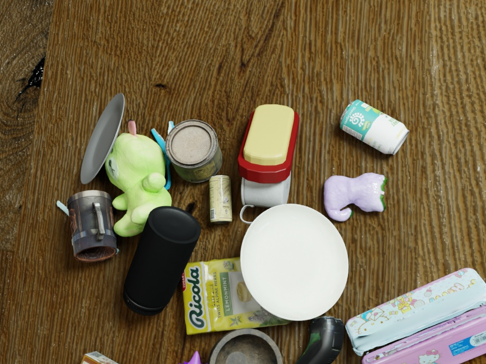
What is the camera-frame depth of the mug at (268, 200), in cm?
83.1
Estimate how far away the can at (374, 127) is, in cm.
81.1
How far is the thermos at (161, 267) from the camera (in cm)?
82.8
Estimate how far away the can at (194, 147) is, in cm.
87.3
